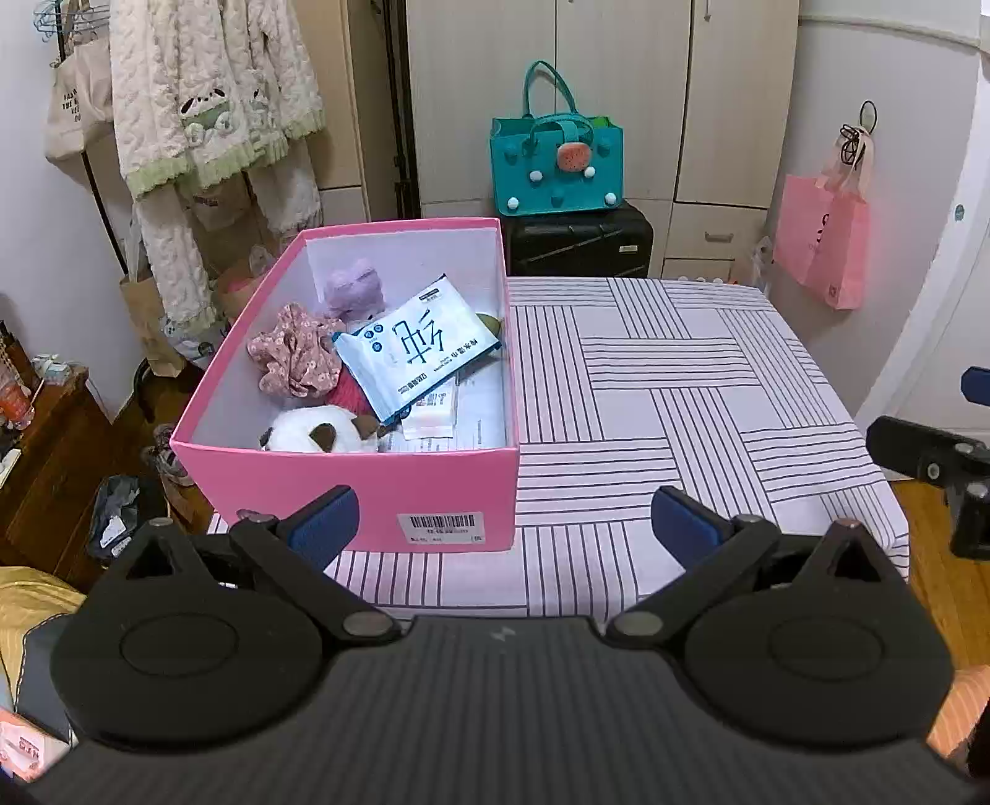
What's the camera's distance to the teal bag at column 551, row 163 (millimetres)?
896 millimetres
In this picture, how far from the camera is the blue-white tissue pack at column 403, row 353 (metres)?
0.356 metres
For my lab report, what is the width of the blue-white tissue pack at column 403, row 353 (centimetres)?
6.9 centimetres
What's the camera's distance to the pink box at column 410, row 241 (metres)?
0.425 metres
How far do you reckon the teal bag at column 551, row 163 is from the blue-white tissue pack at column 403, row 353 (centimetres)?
72.0 centimetres
